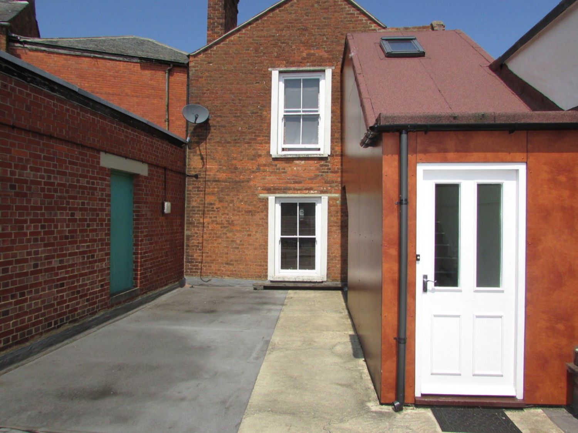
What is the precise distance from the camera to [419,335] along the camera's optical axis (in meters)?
3.53

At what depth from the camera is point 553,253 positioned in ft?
11.5

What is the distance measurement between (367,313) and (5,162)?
449cm

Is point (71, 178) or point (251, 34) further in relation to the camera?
point (251, 34)

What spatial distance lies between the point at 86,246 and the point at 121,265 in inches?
48.1

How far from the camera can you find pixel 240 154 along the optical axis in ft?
29.7

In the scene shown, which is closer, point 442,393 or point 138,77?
point 442,393

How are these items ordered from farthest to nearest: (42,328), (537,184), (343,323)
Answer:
(343,323)
(42,328)
(537,184)

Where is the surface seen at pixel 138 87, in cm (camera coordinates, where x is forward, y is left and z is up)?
(959, 385, 331)

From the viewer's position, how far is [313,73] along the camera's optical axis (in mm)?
9039

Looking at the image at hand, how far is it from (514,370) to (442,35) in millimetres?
5442

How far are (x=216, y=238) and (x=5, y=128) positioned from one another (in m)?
5.32

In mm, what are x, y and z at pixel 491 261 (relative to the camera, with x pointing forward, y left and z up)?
(3602, -1943, -429)

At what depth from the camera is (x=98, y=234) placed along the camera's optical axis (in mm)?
5824

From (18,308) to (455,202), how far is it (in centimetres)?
493

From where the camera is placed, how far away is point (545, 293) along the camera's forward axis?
3500 millimetres

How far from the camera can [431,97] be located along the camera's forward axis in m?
4.13

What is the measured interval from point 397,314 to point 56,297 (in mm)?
4321

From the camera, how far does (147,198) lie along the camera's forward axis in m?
7.32

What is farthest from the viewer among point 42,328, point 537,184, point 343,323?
point 343,323

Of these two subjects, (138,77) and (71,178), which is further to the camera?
(138,77)

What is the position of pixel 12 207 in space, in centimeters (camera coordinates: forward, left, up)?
(428, 315, 11)

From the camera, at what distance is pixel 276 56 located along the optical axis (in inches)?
357
